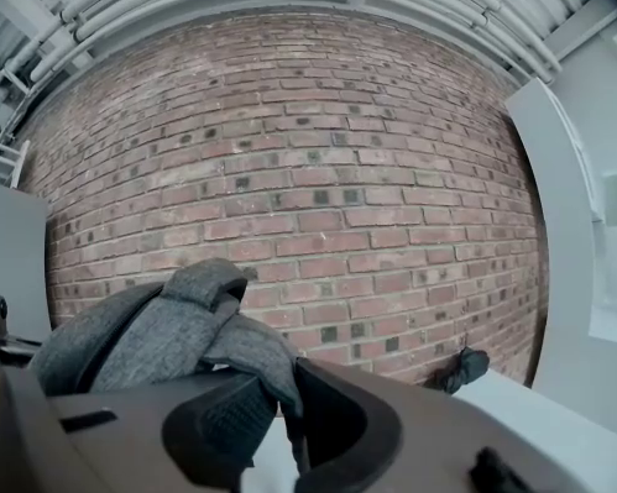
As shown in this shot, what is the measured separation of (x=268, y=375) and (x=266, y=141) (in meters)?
0.547

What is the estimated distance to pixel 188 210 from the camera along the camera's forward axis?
433mm

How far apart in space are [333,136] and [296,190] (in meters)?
0.206

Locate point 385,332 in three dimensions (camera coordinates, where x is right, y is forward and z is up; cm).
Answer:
(21.4, 46.3, -23.1)

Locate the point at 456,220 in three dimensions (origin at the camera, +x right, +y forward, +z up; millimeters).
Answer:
(483, 535, 94)

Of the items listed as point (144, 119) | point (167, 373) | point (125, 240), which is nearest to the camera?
point (167, 373)

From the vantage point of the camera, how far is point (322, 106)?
517 millimetres

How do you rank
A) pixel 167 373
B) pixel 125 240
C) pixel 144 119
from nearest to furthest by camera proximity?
pixel 167 373
pixel 125 240
pixel 144 119

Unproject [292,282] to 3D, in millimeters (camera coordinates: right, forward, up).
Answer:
(-39, 447, -88)

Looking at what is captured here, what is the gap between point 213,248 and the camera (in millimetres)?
431

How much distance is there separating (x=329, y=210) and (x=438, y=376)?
58.1cm

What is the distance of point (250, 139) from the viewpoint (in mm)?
476

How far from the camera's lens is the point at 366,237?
0.484 meters

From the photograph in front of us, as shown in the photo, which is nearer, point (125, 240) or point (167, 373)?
point (167, 373)

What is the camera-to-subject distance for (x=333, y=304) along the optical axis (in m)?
0.454

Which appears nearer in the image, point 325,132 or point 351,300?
point 351,300

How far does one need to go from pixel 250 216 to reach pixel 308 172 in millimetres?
193

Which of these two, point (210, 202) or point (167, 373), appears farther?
point (210, 202)

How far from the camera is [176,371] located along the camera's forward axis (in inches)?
2.27

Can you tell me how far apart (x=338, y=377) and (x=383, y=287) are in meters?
0.446

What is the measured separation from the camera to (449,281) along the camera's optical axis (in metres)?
0.507

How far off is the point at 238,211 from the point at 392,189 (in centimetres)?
42.6

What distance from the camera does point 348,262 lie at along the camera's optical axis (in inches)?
18.53
